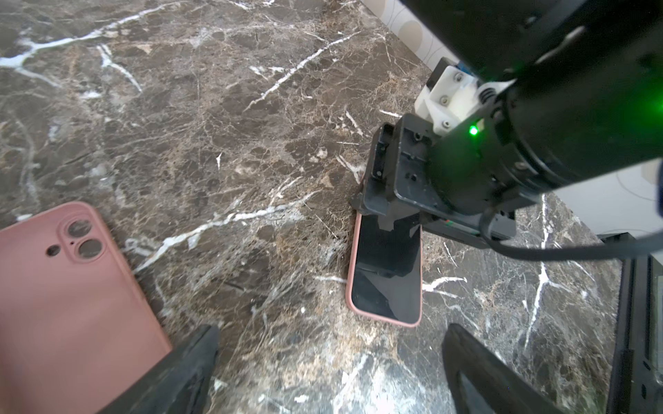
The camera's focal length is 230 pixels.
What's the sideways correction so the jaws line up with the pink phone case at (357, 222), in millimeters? Should be 33 millimeters to the right.
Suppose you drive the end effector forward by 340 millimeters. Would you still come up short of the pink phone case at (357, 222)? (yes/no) No.
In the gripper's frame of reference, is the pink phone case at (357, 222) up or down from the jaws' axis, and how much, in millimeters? Shift 31 millimeters down.
